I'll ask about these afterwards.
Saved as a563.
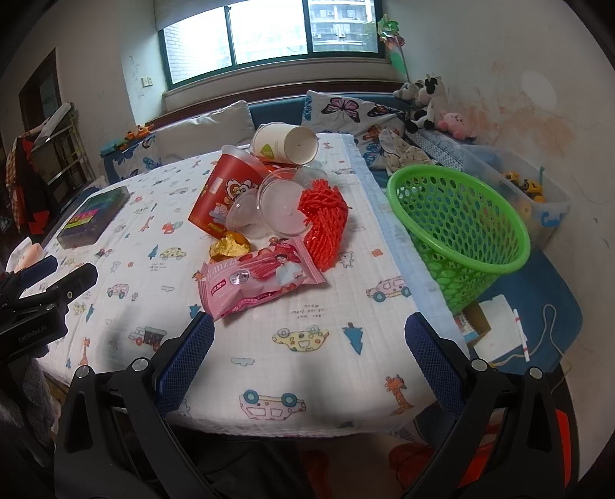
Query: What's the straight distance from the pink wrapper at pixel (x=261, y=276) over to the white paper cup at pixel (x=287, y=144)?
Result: about 16.8 cm
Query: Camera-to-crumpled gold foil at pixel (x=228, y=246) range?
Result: about 29.1 cm
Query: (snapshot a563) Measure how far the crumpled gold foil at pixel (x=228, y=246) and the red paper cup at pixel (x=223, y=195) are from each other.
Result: about 6.5 cm
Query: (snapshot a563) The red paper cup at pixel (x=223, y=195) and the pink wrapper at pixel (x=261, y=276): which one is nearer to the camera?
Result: the pink wrapper
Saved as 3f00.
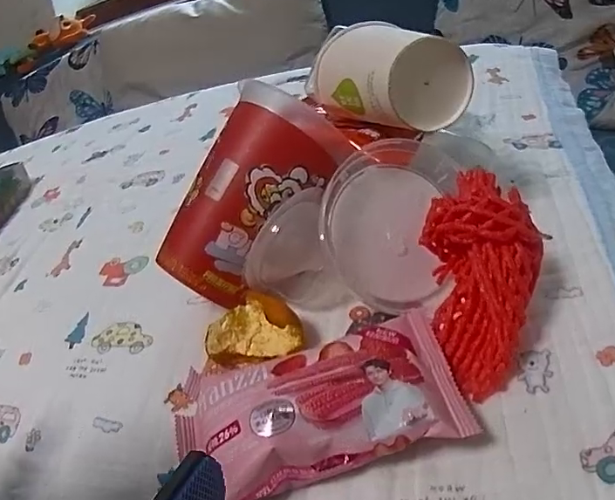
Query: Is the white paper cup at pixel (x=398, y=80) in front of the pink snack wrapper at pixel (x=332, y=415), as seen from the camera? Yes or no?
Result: no
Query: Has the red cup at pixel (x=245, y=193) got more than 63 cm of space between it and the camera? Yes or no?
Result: no
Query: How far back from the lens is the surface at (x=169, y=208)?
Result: about 46.1 cm
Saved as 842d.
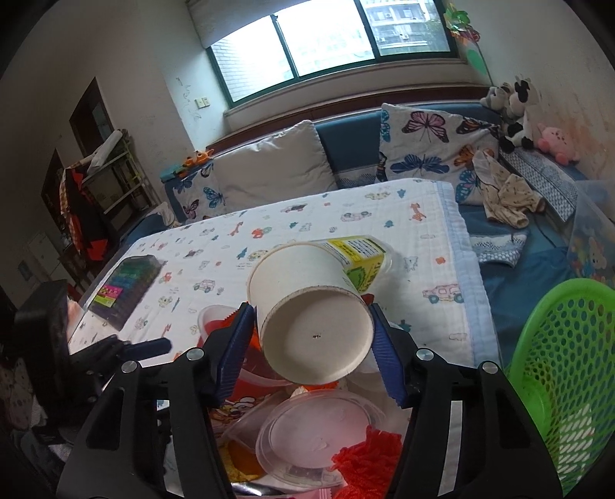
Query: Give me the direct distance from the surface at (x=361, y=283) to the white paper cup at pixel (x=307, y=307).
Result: about 13.2 cm
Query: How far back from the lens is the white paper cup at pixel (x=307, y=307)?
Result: about 9.9 cm
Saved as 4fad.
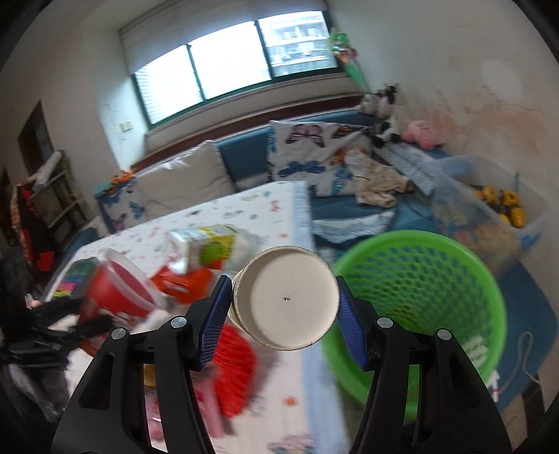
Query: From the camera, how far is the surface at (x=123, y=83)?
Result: about 132.5 cm
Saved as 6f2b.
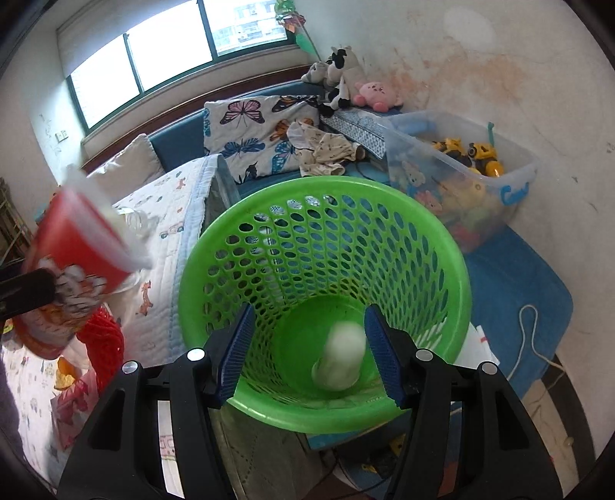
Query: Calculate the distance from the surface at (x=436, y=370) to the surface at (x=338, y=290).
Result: about 36.0 cm
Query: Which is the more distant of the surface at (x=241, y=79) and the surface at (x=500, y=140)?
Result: the surface at (x=241, y=79)
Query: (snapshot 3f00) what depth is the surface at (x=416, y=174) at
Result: about 30.0 cm
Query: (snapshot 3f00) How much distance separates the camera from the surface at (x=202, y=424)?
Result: about 23.0 cm
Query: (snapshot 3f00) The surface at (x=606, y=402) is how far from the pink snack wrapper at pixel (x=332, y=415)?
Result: about 12.4 cm
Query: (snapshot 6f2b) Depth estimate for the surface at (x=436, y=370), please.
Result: about 6.4 cm
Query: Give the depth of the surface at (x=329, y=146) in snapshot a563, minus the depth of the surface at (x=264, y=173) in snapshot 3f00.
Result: 29.1 cm
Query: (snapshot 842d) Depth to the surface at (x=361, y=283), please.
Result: about 22.1 cm
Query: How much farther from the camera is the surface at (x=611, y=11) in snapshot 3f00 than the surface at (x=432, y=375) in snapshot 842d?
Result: 98.4 cm
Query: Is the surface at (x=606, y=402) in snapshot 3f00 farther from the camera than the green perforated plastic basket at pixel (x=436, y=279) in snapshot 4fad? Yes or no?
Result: no
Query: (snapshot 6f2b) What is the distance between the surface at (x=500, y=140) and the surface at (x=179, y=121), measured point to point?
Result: about 144.0 cm
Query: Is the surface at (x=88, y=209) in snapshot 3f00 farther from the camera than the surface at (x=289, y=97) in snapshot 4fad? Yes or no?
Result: no
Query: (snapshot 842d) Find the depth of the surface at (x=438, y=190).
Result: about 38.7 cm
